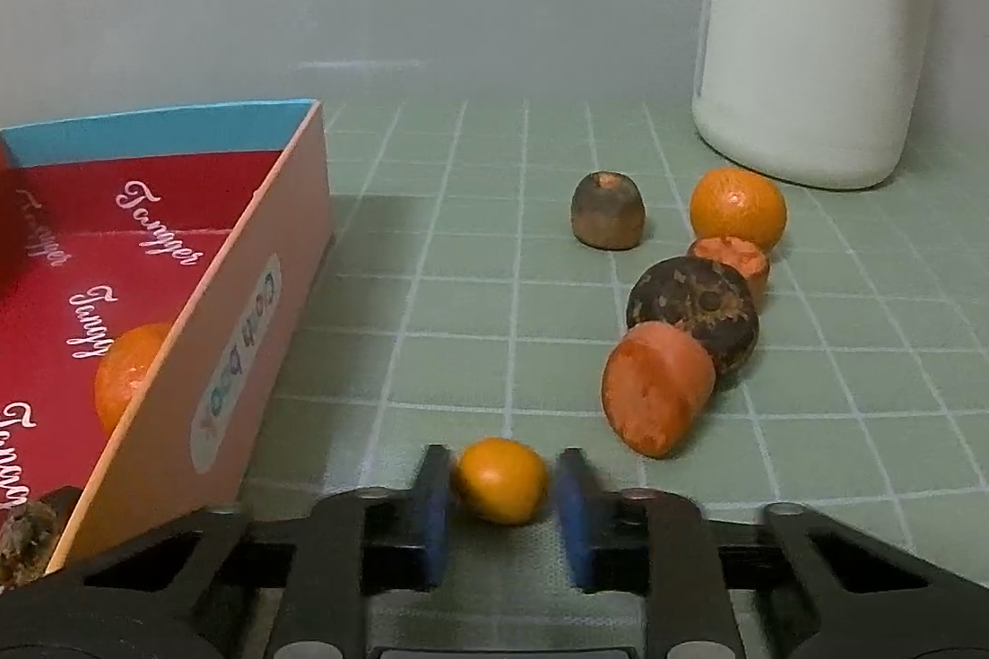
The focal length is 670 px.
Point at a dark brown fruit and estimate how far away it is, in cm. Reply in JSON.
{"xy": [692, 293], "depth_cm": 20.2}
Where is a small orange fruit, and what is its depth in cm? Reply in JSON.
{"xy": [498, 475], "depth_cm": 15.0}
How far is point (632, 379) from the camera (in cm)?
17.8
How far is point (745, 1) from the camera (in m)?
0.299
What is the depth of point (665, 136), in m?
0.378
